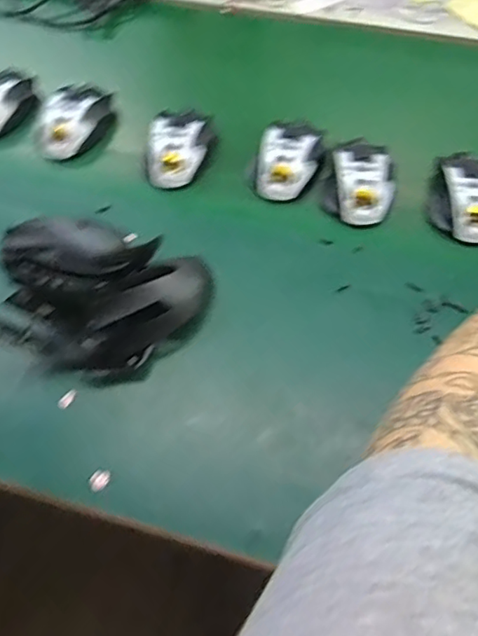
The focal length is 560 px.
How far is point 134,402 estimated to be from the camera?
46.9 cm

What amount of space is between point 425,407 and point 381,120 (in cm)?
69.5

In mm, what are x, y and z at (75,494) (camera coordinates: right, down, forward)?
(-122, 131, 429)

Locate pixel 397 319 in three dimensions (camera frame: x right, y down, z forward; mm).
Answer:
(144, 1, 502)

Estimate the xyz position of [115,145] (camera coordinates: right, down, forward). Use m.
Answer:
(-0.143, -0.202, 0.637)

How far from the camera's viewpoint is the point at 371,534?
170 mm

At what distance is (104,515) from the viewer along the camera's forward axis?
41.5 cm

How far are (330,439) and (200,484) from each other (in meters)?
0.11

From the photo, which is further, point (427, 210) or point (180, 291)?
point (427, 210)

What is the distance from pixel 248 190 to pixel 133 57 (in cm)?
38.5

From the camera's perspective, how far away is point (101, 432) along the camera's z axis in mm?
457

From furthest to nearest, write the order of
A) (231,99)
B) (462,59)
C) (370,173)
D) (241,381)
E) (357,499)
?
(231,99)
(462,59)
(370,173)
(241,381)
(357,499)

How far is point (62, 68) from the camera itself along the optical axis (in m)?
0.80

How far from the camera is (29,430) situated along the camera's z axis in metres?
0.46

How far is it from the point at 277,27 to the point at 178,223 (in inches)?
16.25

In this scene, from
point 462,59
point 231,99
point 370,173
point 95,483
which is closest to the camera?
point 95,483

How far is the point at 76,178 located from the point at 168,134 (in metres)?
0.11

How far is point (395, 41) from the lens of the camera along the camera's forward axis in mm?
758

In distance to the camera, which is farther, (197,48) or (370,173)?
(197,48)

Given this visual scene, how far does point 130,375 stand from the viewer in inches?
18.76

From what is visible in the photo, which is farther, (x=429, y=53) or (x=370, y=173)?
(x=429, y=53)

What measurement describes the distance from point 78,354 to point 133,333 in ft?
0.16

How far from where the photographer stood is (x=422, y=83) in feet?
2.58
